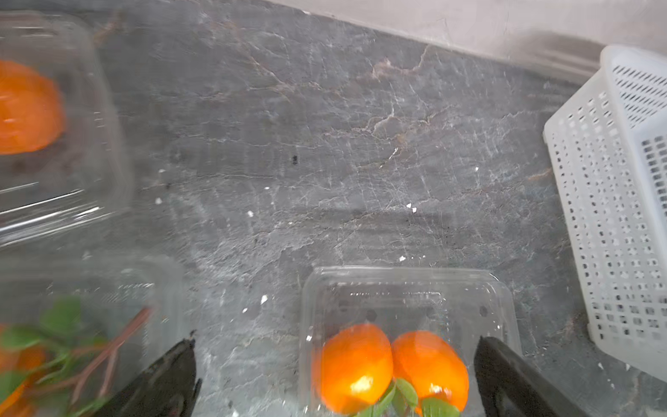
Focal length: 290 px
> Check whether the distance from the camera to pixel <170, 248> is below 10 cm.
No
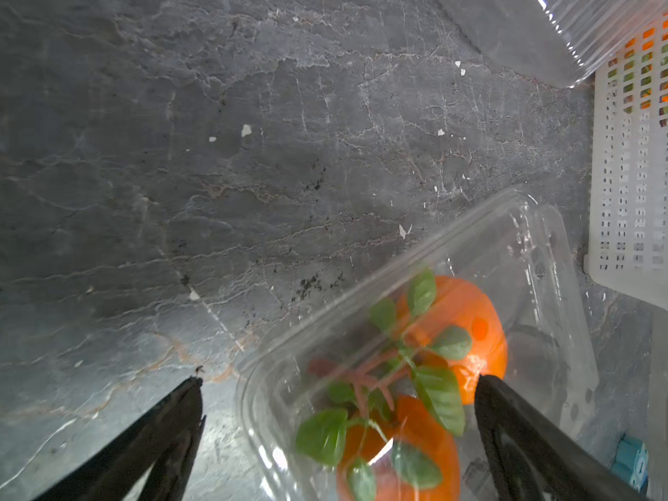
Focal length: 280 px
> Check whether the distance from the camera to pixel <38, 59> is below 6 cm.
No
